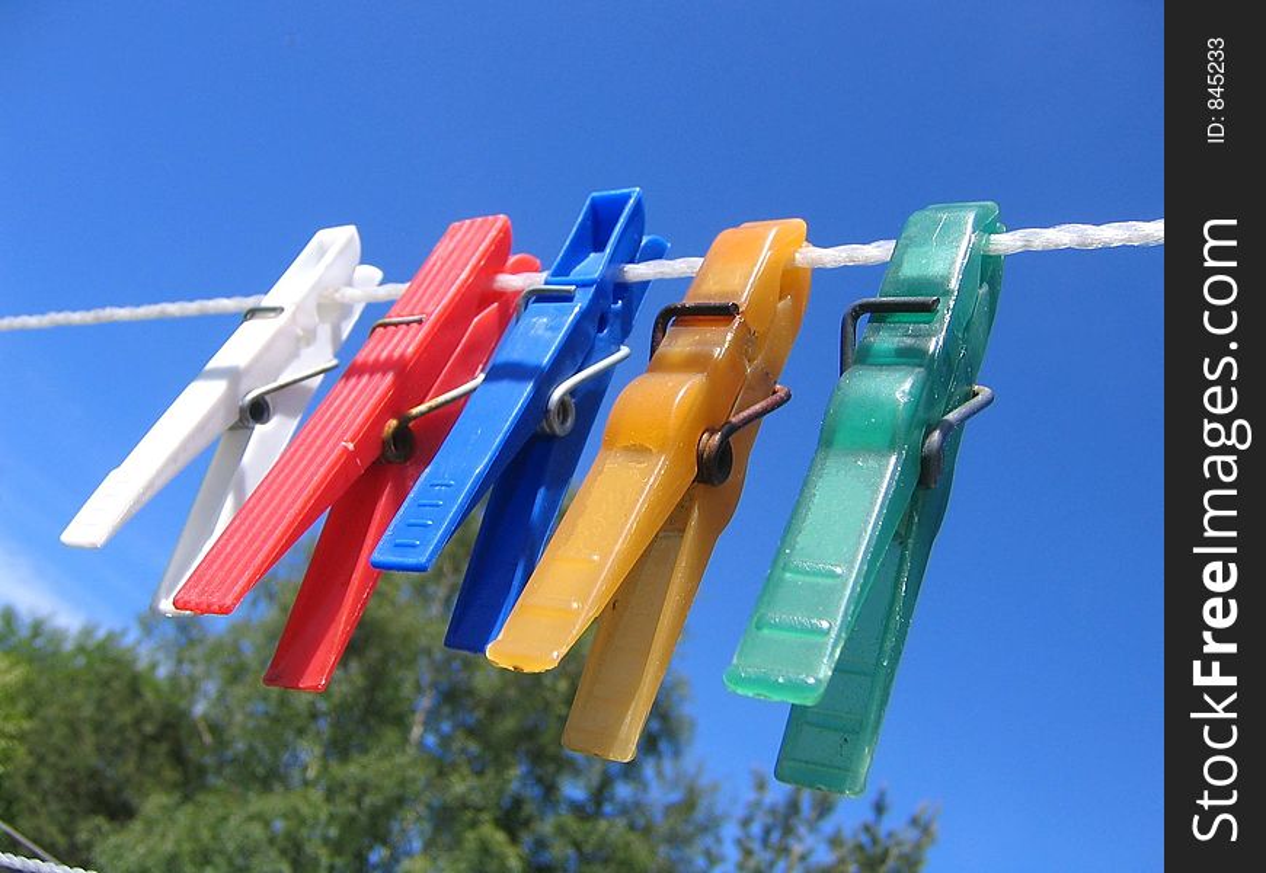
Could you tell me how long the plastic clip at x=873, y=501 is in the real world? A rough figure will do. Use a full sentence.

At its longest, the plastic clip at x=873, y=501 measures roughly 0.08 m.

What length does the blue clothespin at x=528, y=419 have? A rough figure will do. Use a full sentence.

The actual length of the blue clothespin at x=528, y=419 is close to 0.07 m.

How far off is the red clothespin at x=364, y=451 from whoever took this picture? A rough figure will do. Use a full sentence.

The photo places the red clothespin at x=364, y=451 at a depth of 0.26 m.

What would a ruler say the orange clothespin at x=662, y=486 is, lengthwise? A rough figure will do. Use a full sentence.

The actual length of the orange clothespin at x=662, y=486 is close to 0.07 m.

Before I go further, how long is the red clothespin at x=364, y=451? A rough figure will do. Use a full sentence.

In the real world, the longest dimension of the red clothespin at x=364, y=451 is about 0.08 m.

